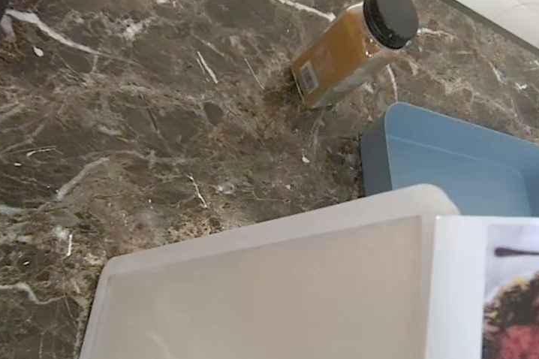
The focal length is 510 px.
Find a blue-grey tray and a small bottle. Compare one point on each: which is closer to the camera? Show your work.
Blue-grey tray: pixel (497, 174), depth ≈ 56.0 cm
Small bottle: pixel (377, 27), depth ≈ 35.5 cm
Compare the depths: 35.5 < 56.0
Closer to the camera: small bottle
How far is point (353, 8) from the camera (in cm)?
36.5
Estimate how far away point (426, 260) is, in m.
0.16
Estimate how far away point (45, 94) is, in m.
0.32
